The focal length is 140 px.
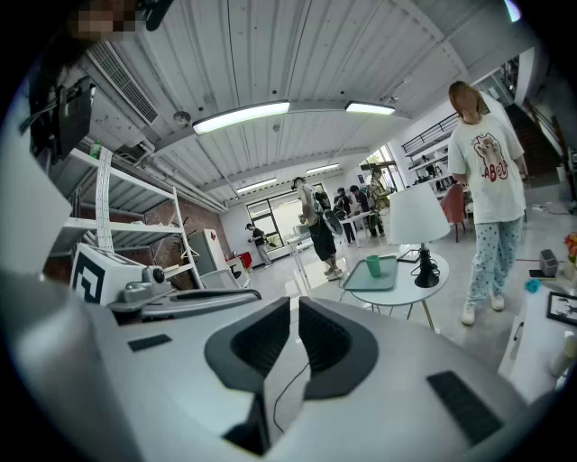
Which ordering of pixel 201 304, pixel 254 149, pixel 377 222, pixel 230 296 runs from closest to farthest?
pixel 201 304 → pixel 230 296 → pixel 254 149 → pixel 377 222

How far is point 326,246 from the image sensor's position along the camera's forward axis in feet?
6.569

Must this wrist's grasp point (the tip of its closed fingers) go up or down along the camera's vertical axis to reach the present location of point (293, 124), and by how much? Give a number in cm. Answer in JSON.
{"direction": "up", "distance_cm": 208.6}

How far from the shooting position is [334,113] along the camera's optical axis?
2145 mm

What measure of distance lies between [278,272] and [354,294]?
3.132 m

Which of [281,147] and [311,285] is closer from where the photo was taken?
[311,285]

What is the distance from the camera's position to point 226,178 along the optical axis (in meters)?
3.039

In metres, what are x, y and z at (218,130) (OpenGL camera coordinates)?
(-1.183, 1.605, -1.751)

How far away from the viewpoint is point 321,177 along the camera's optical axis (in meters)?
4.531

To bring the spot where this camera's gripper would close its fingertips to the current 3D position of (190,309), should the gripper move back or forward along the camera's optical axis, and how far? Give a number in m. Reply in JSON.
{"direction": "back", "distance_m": 0.028}

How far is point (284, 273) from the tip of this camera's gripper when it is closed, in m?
3.352

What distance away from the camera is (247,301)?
0.345 feet

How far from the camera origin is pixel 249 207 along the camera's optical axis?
4.469m

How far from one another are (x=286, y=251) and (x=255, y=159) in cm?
306.5

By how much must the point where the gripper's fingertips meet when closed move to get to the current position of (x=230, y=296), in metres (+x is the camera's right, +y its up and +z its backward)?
(-0.047, -0.005, 0.000)

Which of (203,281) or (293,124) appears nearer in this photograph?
(203,281)

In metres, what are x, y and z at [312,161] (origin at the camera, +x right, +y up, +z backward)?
(0.600, 2.011, -3.763)

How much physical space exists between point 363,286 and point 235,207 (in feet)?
15.152

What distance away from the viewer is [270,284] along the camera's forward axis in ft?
9.383

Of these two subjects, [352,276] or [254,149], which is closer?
[352,276]

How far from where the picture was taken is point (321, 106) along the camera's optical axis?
1.725 meters

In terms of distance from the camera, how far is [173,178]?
185.7cm

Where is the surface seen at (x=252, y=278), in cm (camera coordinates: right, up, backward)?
(-110.4, -136.5, -363.8)

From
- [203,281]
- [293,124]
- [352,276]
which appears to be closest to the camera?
[352,276]

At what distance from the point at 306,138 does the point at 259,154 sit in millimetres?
1163

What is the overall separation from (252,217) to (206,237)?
2471 millimetres

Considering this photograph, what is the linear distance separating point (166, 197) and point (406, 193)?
2011 mm
